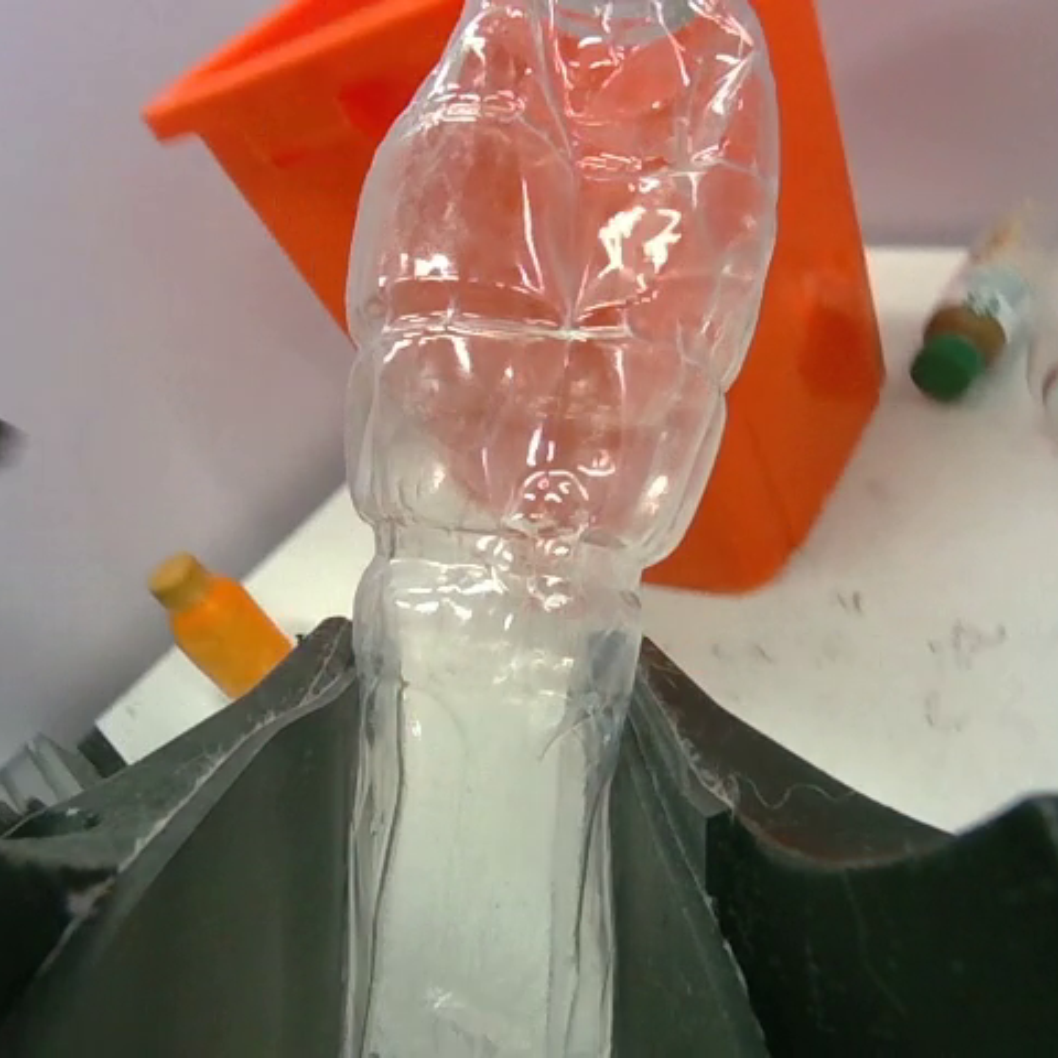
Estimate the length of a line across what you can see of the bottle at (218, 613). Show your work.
Actual size ≈ 6.3 cm
Endpoints: (181, 651), (244, 588)
Apparent size = √((244 - 181)² + (651 - 588)²) = 89 px
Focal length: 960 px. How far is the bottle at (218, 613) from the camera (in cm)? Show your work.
Depth = focal length × actual size / apparent size = 960 × 6.3 / 89 = 68.0 cm
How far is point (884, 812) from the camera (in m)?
0.079
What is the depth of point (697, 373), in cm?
11.0
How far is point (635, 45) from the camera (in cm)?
11.8
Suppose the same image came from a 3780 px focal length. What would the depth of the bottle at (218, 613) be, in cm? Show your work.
Depth = focal length × actual size / apparent size = 3780 × 6.3 / 89 = 267.6 cm
